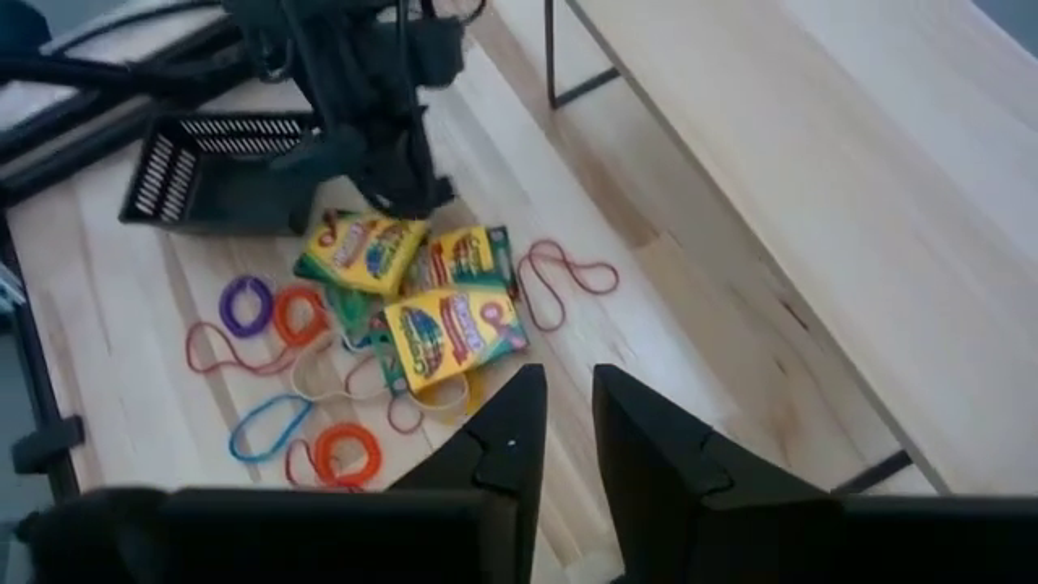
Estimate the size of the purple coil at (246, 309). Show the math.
Real size: about 5.6 cm
Endpoints: (246, 276), (246, 336)
Size in pixels = 336 - 276 = 60 px
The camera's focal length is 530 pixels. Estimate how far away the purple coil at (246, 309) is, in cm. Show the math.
Depth = focal length * real size / size in pixels = 530 * 5.6 / 60 = 49.5 cm
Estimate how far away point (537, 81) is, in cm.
50.8
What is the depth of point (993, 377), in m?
0.252
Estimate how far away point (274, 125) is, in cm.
47.9
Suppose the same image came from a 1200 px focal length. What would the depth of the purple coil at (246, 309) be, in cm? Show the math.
Depth = focal length * real size / size in pixels = 1200 * 5.6 / 60 = 112.0 cm
